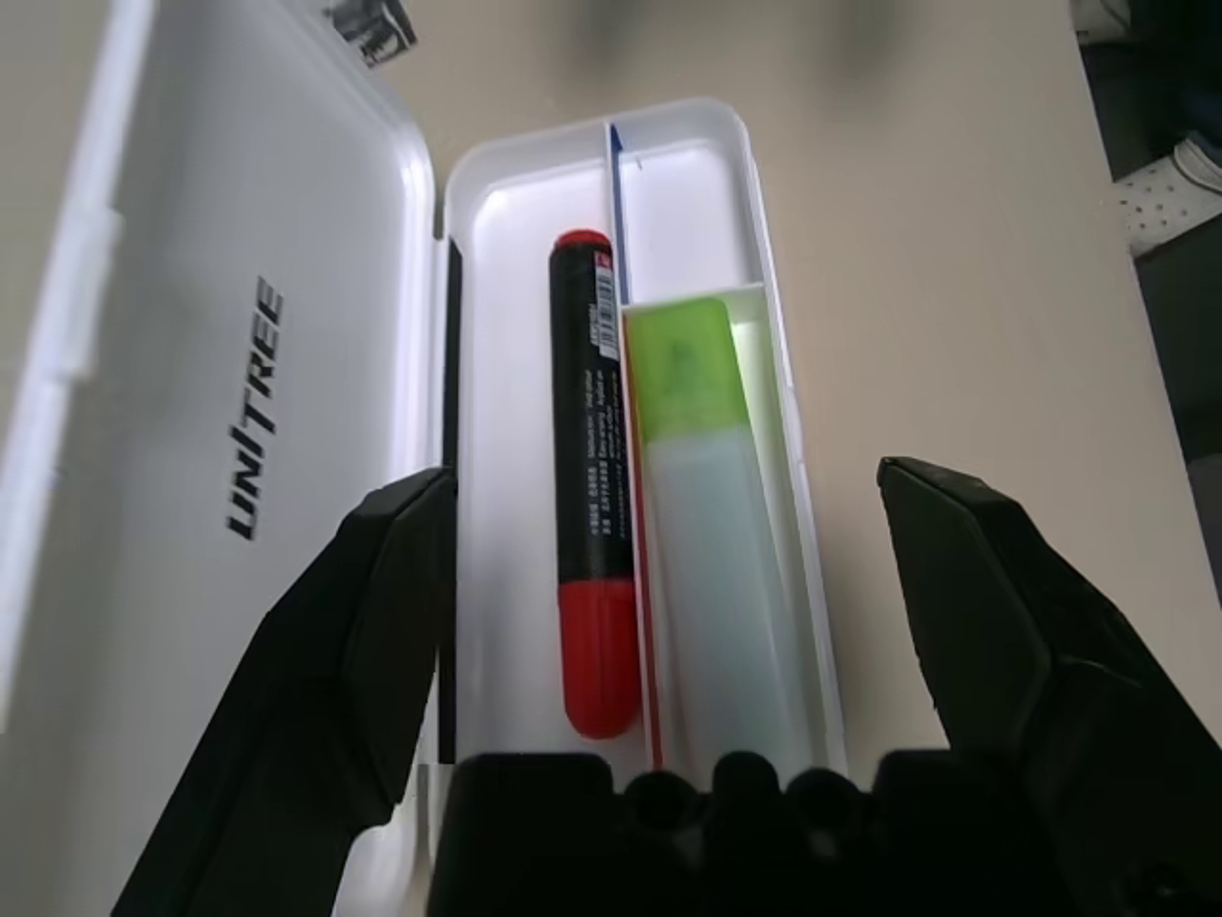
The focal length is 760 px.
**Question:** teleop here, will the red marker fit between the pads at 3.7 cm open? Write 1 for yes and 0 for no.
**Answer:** 1

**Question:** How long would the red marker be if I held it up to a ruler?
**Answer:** 12.4 cm

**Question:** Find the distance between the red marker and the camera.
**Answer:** 17.0 cm

